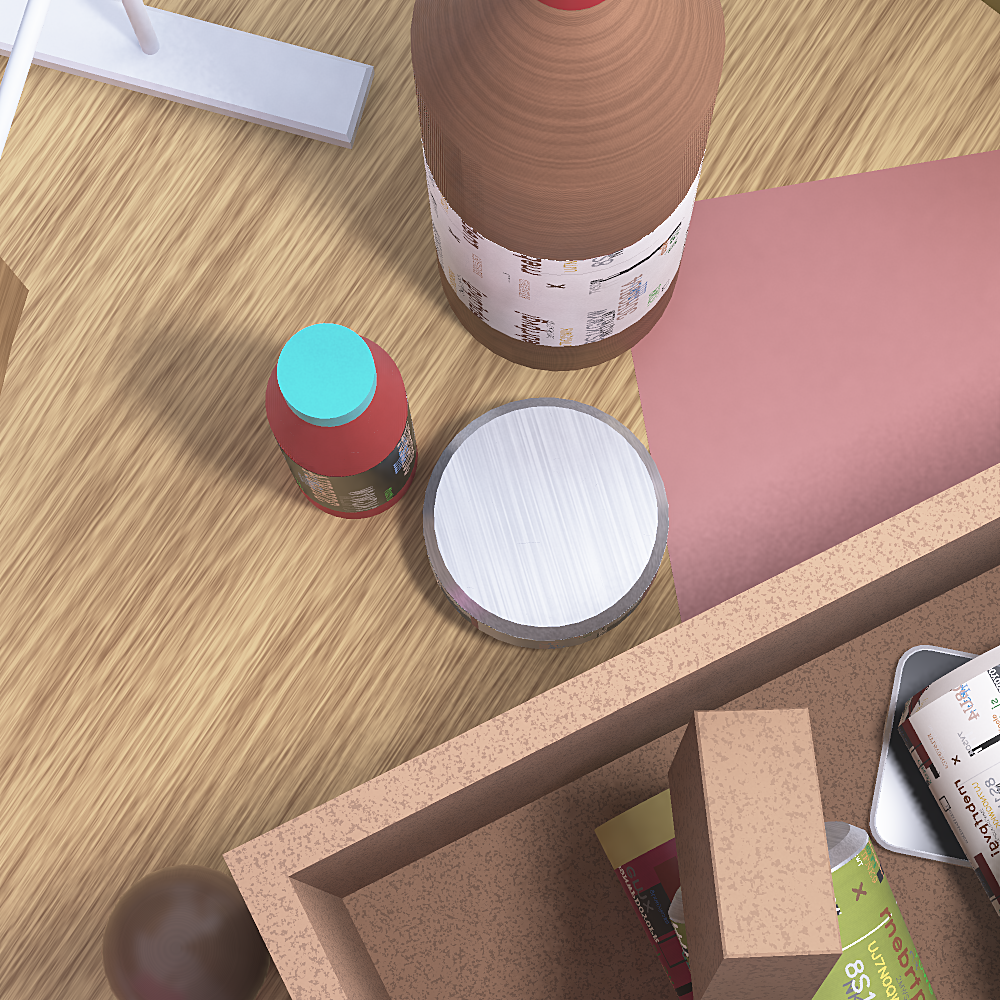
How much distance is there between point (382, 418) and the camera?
2.857 feet

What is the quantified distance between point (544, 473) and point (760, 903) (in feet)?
0.759

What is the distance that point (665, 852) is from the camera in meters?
0.900

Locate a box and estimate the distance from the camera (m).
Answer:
[753, 856], 0.762 m

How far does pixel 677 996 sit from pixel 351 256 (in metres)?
0.288

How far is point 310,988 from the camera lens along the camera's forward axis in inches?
28.89

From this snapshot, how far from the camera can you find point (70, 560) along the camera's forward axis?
977mm

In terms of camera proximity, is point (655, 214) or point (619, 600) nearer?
point (655, 214)

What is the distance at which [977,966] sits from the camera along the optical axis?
947mm

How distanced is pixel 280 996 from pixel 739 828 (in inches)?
9.75

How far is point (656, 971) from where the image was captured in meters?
0.947

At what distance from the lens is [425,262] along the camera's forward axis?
99.5cm

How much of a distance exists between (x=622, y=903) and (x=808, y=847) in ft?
0.645

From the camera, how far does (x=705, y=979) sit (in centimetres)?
77.3

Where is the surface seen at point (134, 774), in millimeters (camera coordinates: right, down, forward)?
(-128, 96, 964)

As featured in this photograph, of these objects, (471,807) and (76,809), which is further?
(76,809)

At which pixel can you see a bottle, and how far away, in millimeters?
(342,421), 849 millimeters

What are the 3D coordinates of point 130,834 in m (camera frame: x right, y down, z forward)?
(-0.129, 0.117, 0.961)
